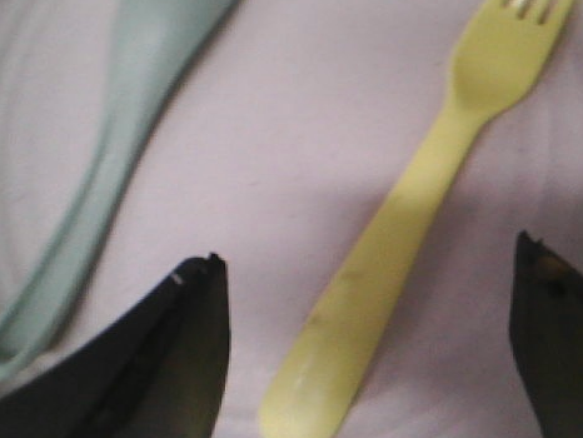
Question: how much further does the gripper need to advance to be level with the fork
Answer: ~77 mm

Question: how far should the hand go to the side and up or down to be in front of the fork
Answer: 39 mm to the right and 28 mm up

